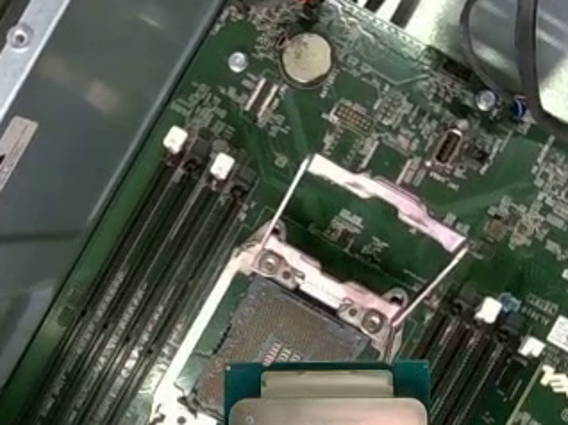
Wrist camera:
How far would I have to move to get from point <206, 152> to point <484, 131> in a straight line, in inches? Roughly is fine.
4 in
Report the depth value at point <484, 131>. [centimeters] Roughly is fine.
28 cm, roughly.
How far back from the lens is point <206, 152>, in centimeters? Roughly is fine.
Roughly 28 cm.
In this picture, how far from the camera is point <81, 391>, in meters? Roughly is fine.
Close to 0.28 m.
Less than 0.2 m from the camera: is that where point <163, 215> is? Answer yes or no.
No.
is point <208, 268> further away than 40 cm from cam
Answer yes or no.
No.
